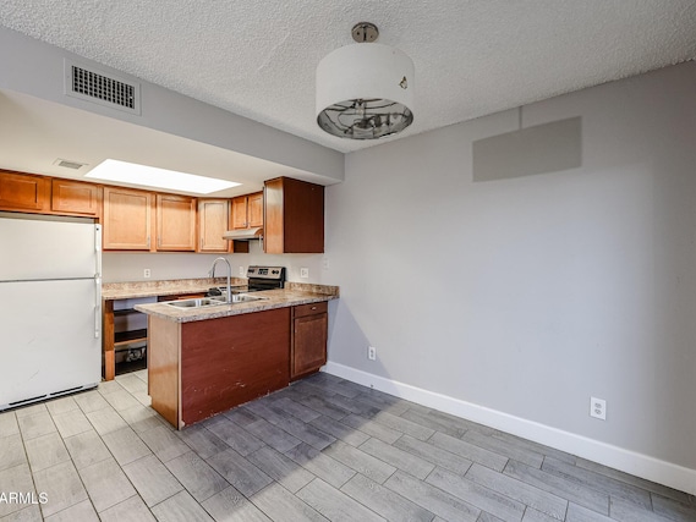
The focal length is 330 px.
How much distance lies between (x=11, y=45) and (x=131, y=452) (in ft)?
7.70

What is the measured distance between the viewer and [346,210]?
11.5 ft

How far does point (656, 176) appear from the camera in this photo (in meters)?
1.89

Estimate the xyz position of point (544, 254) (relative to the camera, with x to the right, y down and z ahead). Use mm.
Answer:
(1369, -42, 2270)

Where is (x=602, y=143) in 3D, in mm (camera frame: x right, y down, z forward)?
(1599, -737, 2049)

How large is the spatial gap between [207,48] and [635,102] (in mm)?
2469

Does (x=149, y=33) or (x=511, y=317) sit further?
(x=511, y=317)

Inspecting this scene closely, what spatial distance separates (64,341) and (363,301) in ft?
9.02

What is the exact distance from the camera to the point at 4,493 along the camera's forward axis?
1.77 m

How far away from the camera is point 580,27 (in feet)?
5.10

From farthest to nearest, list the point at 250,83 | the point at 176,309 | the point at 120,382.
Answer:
the point at 120,382 → the point at 176,309 → the point at 250,83

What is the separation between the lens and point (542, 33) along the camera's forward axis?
1597 millimetres

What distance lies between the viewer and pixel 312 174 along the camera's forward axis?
10.4 feet

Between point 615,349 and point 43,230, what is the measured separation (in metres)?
4.46

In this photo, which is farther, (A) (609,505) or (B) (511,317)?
(B) (511,317)

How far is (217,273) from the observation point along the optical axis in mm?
5008

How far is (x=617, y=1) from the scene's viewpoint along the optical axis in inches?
55.0

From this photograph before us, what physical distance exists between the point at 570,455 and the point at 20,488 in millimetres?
3267

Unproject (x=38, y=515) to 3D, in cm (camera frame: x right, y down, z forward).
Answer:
(-152, 125, 163)

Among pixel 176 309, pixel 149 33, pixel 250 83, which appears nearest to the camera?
pixel 149 33

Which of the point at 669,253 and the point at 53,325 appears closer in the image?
the point at 669,253

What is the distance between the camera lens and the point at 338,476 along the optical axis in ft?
6.34

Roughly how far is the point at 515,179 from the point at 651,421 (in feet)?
5.59
